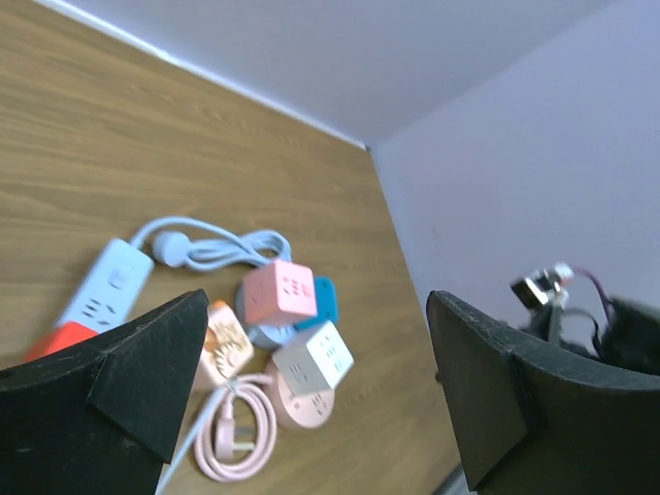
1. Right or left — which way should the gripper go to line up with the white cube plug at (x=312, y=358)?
left
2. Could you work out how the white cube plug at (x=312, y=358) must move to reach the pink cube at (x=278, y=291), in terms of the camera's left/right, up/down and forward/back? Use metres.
0.036 m left, 0.074 m up, 0.005 m back
